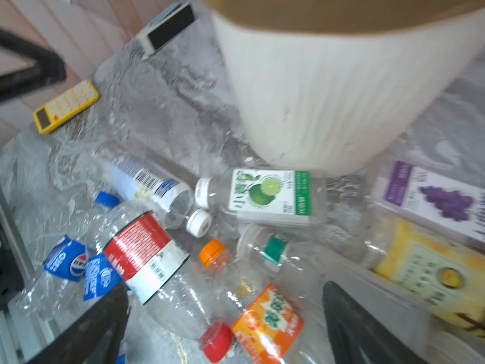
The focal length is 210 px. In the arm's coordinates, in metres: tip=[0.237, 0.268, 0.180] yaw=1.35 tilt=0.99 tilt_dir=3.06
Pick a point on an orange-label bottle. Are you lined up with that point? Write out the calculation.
Orange-label bottle: at (265, 321)
Where the gripper would land if it went straight down: (248, 295)
Gap right in the picture ≈ 0.014 m
Gap up in the picture ≈ -0.018 m
Picture right, in the arm's axes = (cos(yaw), sin(yaw)) = (cos(1.35), sin(1.35)) = (0.219, 0.976)
Picture up, in the arm's axes = (-sin(yaw), cos(yaw)) = (-0.976, 0.219)
Move = gap right · picture right + gap up · picture up = 0.014 · (0.219, 0.976) + (-0.018) · (-0.976, 0.219) = (0.021, 0.010) m
Target = tip + move = (0.237, 0.268) + (0.021, 0.010) = (0.258, 0.278) m
Length of the move = √(0.021² + 0.010²) = 0.023 m
Lined up (within 0.02 m)? 0.023 ≥ 0.02, so no
